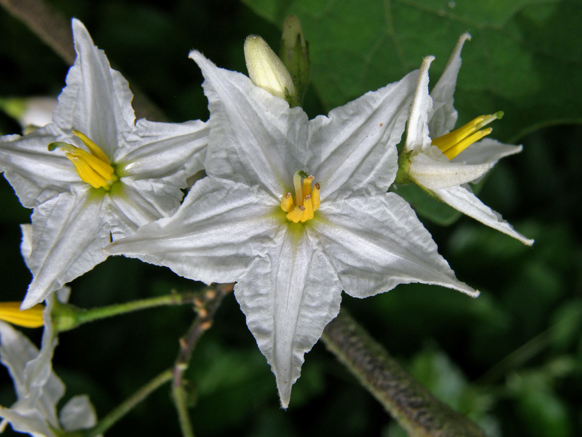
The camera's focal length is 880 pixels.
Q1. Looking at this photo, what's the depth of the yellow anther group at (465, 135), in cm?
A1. Approx. 8.8 centimeters

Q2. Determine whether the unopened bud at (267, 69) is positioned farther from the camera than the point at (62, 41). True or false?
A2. False

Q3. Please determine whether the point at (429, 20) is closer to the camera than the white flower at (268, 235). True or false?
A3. False

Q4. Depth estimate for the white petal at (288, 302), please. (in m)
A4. Approx. 0.083 meters

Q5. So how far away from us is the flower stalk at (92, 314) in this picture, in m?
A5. Approx. 0.097 meters

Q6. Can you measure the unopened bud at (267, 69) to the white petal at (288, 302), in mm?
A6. Approx. 22 millimeters

